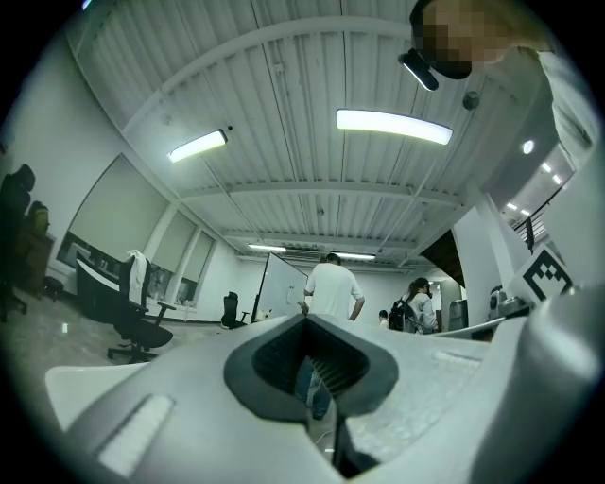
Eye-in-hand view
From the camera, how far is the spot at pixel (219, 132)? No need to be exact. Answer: Approx. 1.2 meters.
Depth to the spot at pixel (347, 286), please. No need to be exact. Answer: Approx. 1.4 meters.
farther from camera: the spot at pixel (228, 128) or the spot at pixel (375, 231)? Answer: The spot at pixel (375, 231).
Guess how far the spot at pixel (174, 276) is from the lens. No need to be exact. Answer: Approx. 2.6 meters.
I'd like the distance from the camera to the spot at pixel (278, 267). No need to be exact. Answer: Approx. 1.9 meters.
